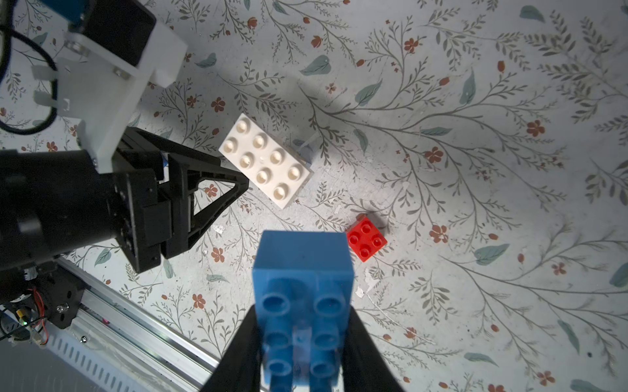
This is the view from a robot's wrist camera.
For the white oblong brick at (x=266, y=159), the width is 3 cm.
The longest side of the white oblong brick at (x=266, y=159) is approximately 6 cm.
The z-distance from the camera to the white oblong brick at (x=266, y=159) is 15 cm.
